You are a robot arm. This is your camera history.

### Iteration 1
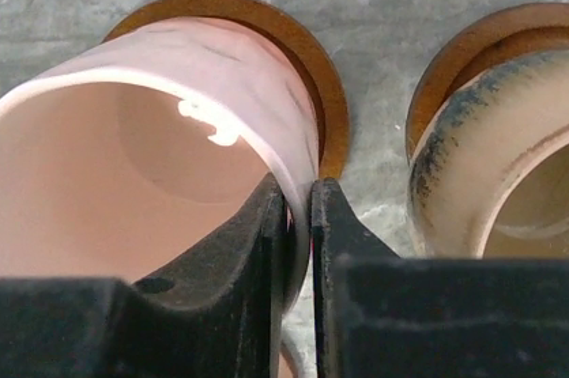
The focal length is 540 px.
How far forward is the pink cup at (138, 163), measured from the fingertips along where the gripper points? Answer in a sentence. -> That'd be 2.8 cm.
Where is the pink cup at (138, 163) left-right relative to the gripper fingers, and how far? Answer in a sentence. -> That's 6.5 cm to the left.

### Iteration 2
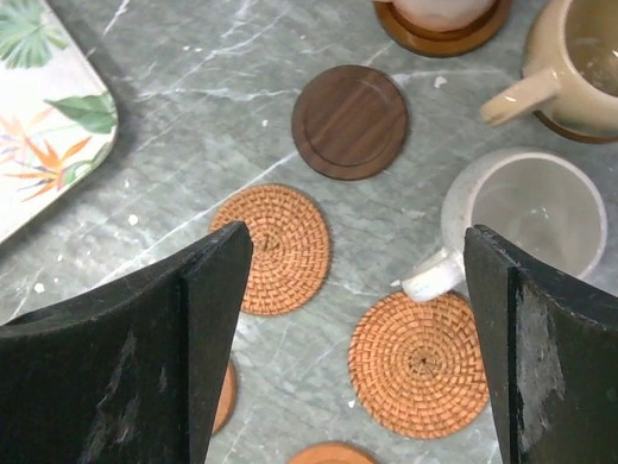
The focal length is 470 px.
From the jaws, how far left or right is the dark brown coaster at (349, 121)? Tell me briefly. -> Maybe 1.7 cm to the left.
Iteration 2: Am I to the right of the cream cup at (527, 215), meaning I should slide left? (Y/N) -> N
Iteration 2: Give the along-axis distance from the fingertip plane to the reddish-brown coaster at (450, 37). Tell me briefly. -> 22.1 cm.
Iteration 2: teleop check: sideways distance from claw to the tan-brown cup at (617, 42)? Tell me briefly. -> Should be 17.1 cm to the right.
